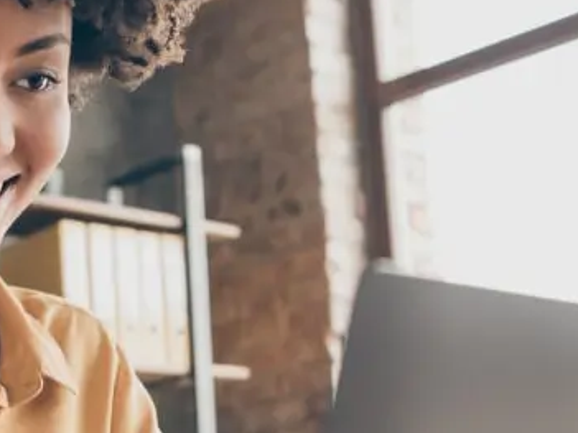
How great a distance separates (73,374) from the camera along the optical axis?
1.21m

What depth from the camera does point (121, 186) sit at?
3.97 m

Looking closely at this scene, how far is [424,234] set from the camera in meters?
4.01

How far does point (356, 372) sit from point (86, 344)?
30.7 inches

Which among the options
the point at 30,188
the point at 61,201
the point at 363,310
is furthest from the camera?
the point at 61,201

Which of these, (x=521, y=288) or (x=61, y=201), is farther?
(x=61, y=201)

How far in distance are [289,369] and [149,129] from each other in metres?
0.93

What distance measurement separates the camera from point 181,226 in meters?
3.51

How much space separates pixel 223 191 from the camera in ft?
13.5

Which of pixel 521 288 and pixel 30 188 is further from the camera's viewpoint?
pixel 30 188

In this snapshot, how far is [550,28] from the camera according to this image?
3719 millimetres

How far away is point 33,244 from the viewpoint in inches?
129

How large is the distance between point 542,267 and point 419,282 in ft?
10.7

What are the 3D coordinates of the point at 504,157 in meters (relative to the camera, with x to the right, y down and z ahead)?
(0.55, -0.15, 3.86)

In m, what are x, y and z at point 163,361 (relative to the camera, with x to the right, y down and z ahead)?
(-0.29, 0.33, 3.39)

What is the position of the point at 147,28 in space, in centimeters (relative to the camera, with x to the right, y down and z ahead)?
(-13, -18, 141)

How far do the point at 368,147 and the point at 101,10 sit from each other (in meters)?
2.73

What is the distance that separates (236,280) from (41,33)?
289 cm

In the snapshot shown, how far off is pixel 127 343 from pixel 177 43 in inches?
74.6

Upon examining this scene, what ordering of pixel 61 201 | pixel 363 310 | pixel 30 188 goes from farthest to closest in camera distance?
pixel 61 201, pixel 30 188, pixel 363 310

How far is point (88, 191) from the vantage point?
4.25 metres

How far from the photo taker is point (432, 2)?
412 centimetres

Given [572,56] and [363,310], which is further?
[572,56]
